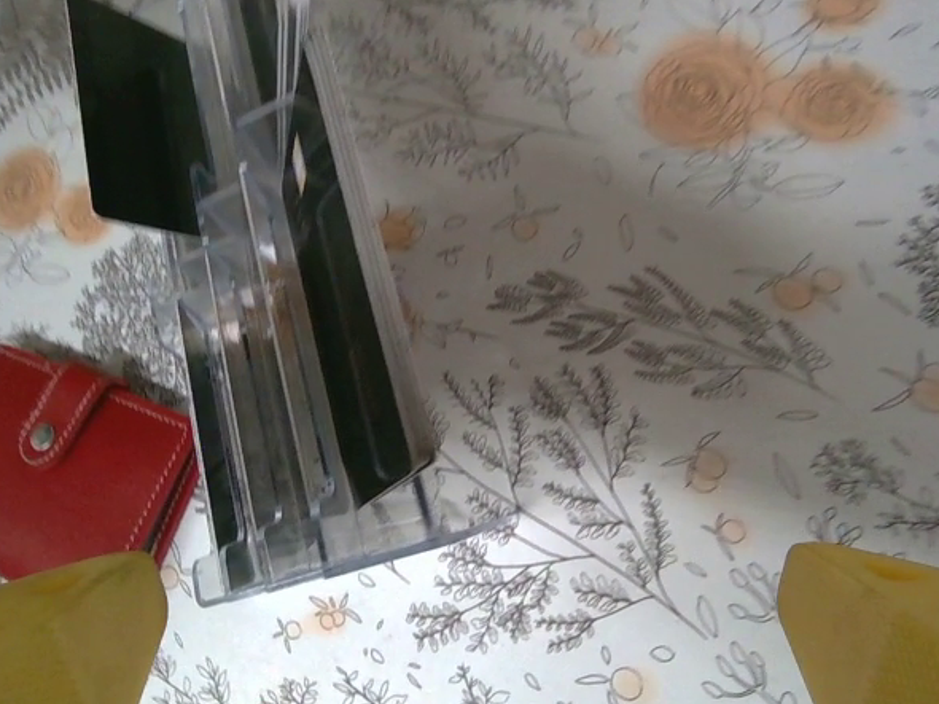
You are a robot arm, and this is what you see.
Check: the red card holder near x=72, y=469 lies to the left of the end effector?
Yes.
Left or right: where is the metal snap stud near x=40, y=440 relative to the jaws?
left
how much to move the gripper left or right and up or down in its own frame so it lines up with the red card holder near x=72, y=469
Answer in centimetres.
14.2 left, 6.4 down
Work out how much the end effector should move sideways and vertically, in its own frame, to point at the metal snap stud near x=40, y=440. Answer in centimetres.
15.4 left, 5.5 down
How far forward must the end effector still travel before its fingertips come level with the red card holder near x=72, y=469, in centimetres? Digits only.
11.3
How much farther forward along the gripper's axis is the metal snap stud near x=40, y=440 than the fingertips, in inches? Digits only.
4.6
